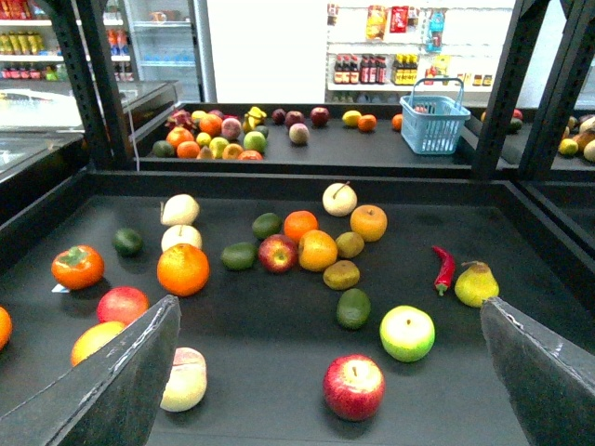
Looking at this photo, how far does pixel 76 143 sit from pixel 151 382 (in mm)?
1233

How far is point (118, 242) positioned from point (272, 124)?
3.851 feet

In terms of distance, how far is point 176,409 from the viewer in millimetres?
495

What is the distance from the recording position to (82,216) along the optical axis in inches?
39.23

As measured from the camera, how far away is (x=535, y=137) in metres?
1.009

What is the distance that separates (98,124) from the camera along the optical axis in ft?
3.426

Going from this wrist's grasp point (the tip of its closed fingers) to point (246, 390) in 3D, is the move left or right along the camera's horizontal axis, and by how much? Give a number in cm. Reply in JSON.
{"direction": "left", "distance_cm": 8.3}

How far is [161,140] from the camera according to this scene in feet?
5.338

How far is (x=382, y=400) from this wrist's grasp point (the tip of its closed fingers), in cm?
49.8

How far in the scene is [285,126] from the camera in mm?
1771

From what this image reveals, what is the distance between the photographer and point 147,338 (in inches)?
3.30

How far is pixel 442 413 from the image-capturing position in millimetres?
509

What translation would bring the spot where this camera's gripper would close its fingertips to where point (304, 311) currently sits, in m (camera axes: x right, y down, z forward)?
(0.005, 0.133, 0.582)

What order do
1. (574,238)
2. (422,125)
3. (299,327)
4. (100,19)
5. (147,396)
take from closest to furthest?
(147,396) < (299,327) < (574,238) < (100,19) < (422,125)

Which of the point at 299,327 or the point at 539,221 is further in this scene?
the point at 539,221

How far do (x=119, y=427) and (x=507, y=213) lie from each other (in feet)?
3.562

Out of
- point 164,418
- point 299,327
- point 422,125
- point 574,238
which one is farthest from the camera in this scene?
point 422,125

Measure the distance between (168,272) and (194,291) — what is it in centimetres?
6.1

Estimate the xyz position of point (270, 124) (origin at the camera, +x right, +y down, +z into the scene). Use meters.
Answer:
(-0.135, -0.501, 1.805)

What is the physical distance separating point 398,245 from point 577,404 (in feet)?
2.696

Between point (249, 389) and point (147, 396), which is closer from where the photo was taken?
point (147, 396)

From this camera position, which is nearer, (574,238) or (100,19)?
(574,238)

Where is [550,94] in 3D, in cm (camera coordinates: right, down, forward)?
(64.8, -34.2, 93.9)

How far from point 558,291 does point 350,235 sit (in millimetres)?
428

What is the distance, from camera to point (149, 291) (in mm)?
734

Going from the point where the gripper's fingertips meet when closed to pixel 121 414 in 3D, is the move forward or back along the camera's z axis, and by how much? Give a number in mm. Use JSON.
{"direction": "back", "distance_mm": 28}

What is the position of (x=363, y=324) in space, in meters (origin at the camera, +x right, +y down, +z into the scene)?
(0.112, 0.167, 0.637)
